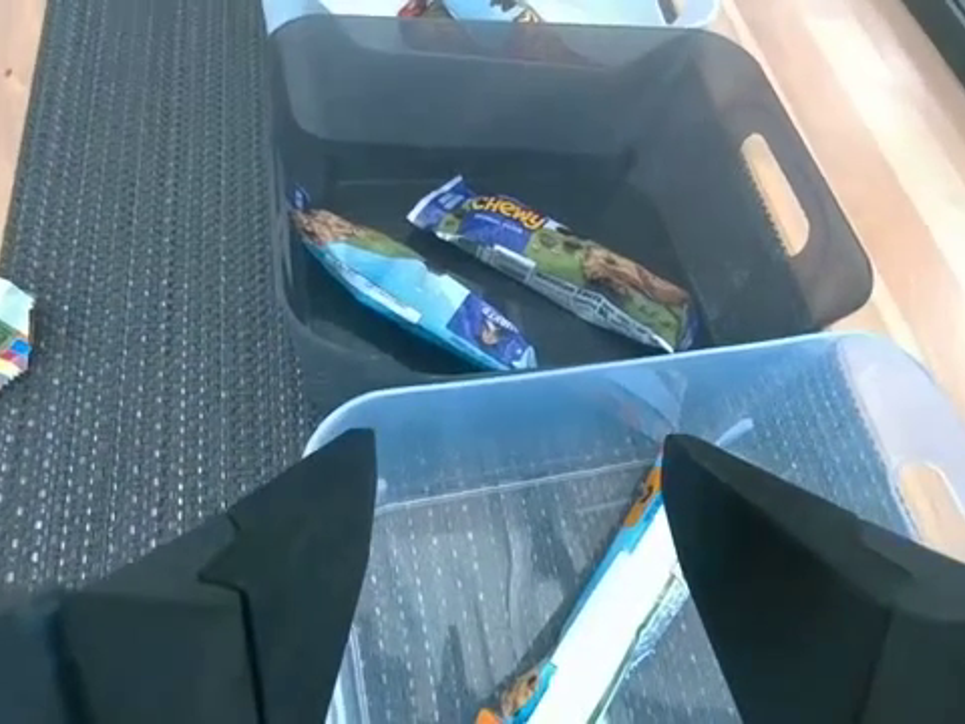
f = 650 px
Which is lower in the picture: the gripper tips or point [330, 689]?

point [330, 689]

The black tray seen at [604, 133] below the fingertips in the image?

no

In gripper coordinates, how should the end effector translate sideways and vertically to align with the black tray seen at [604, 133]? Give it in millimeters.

58 mm right and 49 mm up

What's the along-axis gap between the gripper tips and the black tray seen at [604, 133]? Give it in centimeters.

~24.1 cm

